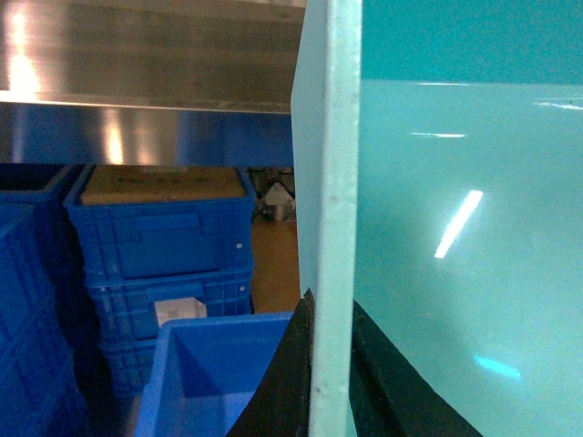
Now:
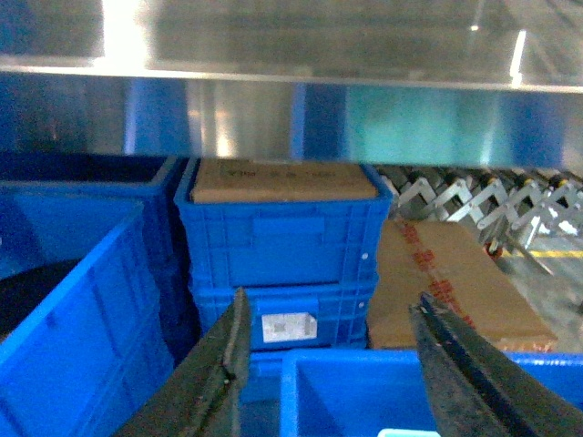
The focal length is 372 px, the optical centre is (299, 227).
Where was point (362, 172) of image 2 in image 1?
[236, 176]
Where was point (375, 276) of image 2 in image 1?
[251, 262]
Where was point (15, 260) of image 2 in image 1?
out of view
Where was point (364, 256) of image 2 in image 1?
[238, 245]
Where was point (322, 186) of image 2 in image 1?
[199, 189]
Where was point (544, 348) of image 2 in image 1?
hidden
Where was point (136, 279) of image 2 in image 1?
[28, 274]
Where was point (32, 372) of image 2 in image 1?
out of view
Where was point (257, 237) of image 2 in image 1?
[142, 233]
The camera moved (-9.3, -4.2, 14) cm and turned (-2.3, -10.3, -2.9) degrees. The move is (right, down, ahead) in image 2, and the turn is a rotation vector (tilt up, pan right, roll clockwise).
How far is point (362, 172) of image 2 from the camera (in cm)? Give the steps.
Same point in image 1: (236, 176)
Lens distortion: small
With the camera's turn undone = (236, 176) rotated by (2.3, 10.3, 2.9) degrees = (306, 160)
Disparity in x = 306 - 362 = -56 px
Pixels from centre = 306 - 299 = 7 px
Depth = (focal length * move right - pixels from centre * move ahead) / disparity = (372 * (-9.3) - 7 * 14) / (-56) = (-3459.6 - 98) / (-56) = -3557.6 / (-56) = 63.5 cm
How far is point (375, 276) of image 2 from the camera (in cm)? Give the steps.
Same point in image 1: (251, 262)
Lens distortion: small
With the camera's turn undone = (251, 262) rotated by (2.3, 10.3, 2.9) degrees = (317, 246)
Disparity in x = 317 - 375 = -58 px
Pixels from centre = 317 - 299 = 18 px
Depth = (focal length * move right - pixels from centre * move ahead) / disparity = (372 * (-9.3) - 18 * 14) / (-58) = (-3459.6 - 252) / (-58) = -3711.6 / (-58) = 64.0 cm
